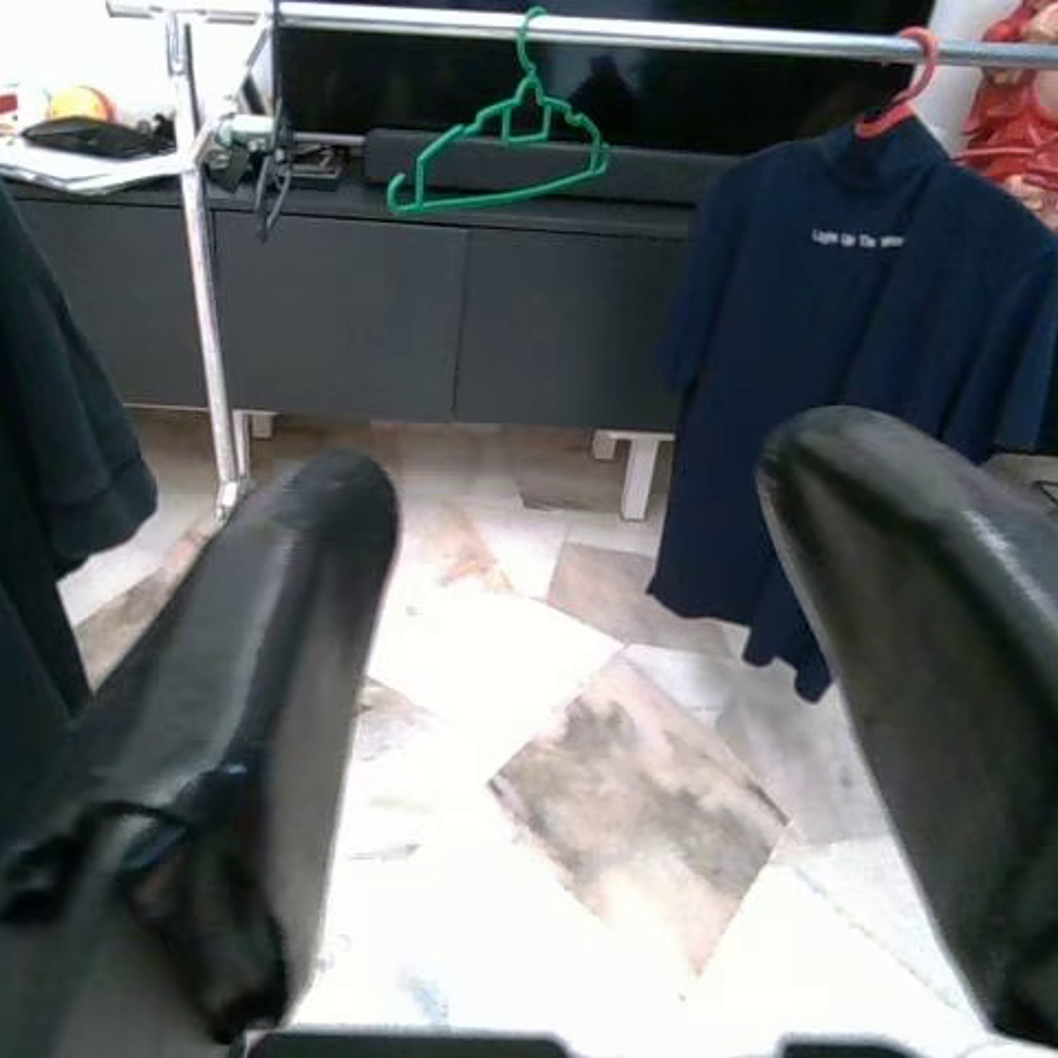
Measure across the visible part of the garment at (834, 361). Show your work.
Actual span: about 61.1 cm
Endpoints: (650, 583), (986, 180)
Apparent span = sqrt((986 - 650)^2 + (583 - 180)^2) = 525 px
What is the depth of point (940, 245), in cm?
82.1
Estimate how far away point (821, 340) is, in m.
0.914
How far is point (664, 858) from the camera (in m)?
0.977
